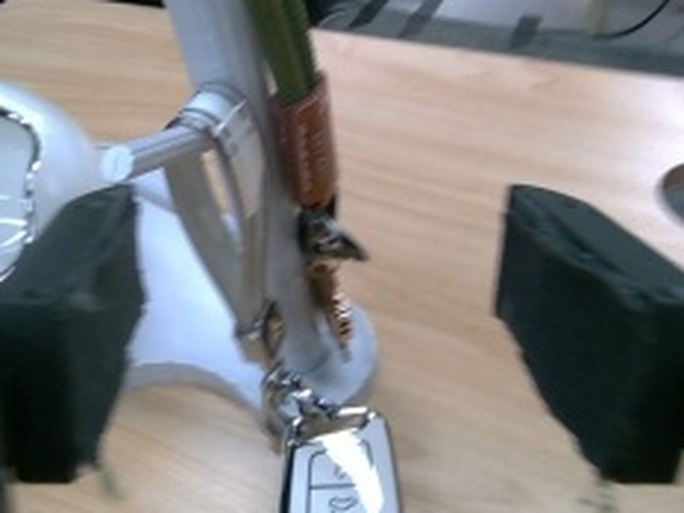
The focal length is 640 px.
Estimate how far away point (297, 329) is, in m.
0.227
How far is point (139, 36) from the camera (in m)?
0.478
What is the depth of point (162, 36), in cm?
47.2
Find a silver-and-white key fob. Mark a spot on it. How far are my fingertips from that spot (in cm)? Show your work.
Where the fingertips would meet: pixel (319, 233), depth ≈ 11.2 cm
Silver-and-white key fob: pixel (342, 485), depth ≈ 19.5 cm
Ahead = object depth - fingertip depth = 19.5 - 11.2 = 8.3 cm
Right of the fingertips ≈ 1.4 cm
Down from the fingertips ≈ 8.2 cm
Straight-line distance = √(ahead² + right² + down²) = √(8.3² + 1.4² + 8.2²) = 11.8 cm
